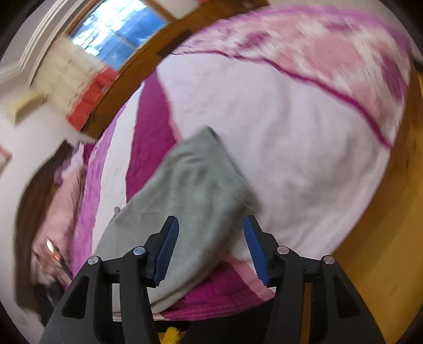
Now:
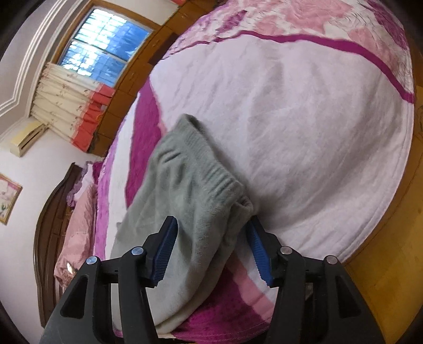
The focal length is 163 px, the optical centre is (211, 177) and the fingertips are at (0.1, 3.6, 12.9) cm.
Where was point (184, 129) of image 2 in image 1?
[206, 138]
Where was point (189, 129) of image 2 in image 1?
[211, 141]
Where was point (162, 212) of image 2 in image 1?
[178, 203]
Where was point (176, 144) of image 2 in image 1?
[198, 150]
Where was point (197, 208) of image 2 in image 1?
[214, 204]
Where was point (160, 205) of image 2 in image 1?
[176, 196]
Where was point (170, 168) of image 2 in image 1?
[191, 169]
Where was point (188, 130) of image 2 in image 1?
[210, 141]
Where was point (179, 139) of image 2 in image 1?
[201, 146]
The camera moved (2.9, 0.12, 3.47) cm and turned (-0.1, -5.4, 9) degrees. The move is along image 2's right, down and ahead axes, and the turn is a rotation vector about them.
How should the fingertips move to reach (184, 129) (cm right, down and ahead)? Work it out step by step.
Same point in image 1: (206, 138)
Lens distortion: small
With the camera's turn undone = (206, 138) rotated by (0.1, 5.4, -9) degrees = (215, 138)
Parallax in x = 215 − 184 = 31 px
Pixels from centre = 215 − 211 = 4 px
Depth = (focal length × move right − pixels from centre × move ahead) / parallax = (163 × 2.9 − 4 × 3.47) / 31 = (472.7 − 13.88) / 31 = 458.82 / 31 = 14.8 cm
Right of the camera ≈ -2.5 cm
Down from the camera ≈ -4.6 cm
From the fingertips = (right, down, depth) − fingertips = (-2.5, -4.6, 14.8) − (0.1, 3.6, 12.9) = (-2.6, -8.2, 1.9) cm
If I closed now, would that point be between the fingertips? no
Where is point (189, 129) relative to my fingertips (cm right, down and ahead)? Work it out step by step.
Same point in image 1: (211, 141)
Lens distortion: small
With the camera's turn undone = (211, 141) rotated by (0.1, 5.4, -9) degrees = (221, 140)
Parallax in x = 221 − 189 = 32 px
Pixels from centre = 221 − 211 = 10 px
Depth = (focal length × move right − pixels from centre × move ahead) / parallax = (163 × 2.9 − 10 × 3.47) / 32 = (472.7 − 34.7) / 32 = 438 / 32 = 13.7 cm
Right of the camera ≈ -1.9 cm
Down from the camera ≈ -4.2 cm
From the fingertips = (right, down, depth) − fingertips = (-1.9, -4.2, 13.7) − (0.1, 3.6, 12.9) = (-2.0, -7.8, 0.8) cm
If I closed now, would that point be between the fingertips? no
